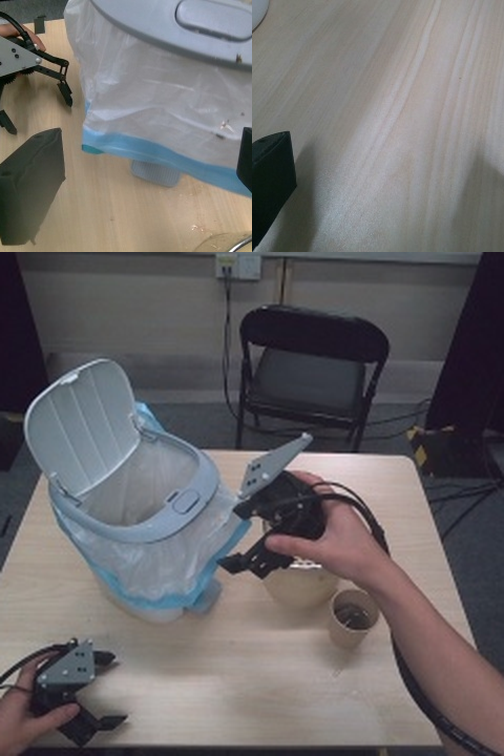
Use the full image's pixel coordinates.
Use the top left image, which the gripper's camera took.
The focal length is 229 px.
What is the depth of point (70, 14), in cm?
15.9
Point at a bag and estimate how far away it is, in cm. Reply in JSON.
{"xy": [192, 94], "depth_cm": 13.6}
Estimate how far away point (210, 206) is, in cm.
31.3
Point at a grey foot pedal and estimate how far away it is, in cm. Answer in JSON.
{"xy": [155, 173], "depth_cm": 30.1}
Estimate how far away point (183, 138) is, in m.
0.153
